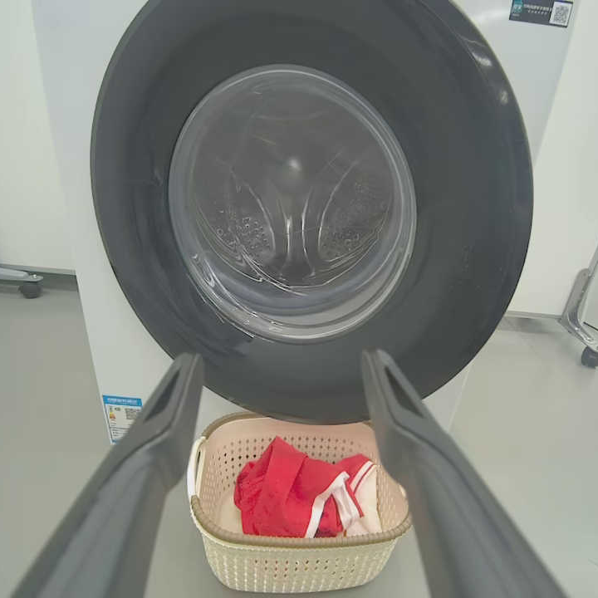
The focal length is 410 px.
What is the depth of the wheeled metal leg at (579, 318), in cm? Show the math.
True size ≈ 23.6 cm
Opposite edges: (573, 286), (589, 366)
Apparent size = sqrt((589 - 573)^2 + (366 - 286)^2) = 82 px
Depth = focal length * true size / apparent size = 410 * 23.6 / 82 = 118.0 cm
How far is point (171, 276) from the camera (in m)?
0.543
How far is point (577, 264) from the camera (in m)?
1.157
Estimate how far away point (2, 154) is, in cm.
101.5
